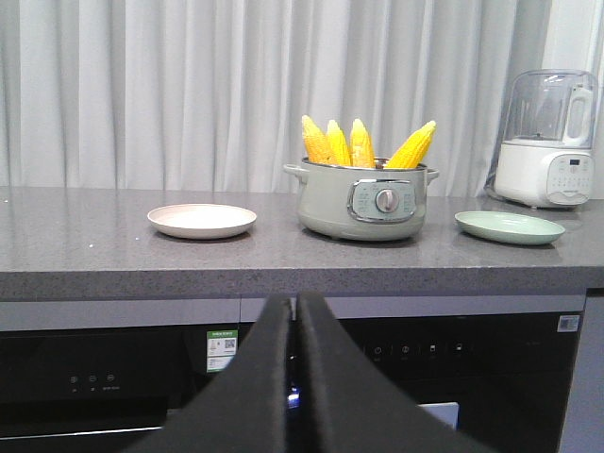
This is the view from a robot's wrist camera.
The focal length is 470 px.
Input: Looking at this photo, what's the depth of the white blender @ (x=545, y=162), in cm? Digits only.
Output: 120
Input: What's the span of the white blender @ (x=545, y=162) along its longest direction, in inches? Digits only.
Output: 14
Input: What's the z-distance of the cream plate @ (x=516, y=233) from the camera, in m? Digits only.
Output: 0.85
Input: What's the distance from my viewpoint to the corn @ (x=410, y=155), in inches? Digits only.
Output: 35
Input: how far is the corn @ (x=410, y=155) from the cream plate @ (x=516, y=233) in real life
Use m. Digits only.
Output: 0.23
